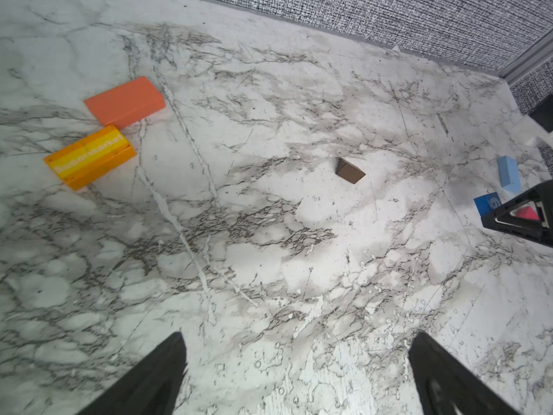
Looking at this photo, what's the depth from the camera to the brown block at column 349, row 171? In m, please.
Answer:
About 0.284 meters.
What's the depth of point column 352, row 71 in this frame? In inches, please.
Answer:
About 14.6 inches.
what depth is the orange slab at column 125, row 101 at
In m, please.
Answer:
About 0.243 meters.
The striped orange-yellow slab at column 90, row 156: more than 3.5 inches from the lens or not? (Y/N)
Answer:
Y.
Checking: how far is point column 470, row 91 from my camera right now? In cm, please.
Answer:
About 45.7 centimeters.
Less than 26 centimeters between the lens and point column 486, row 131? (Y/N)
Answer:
N.
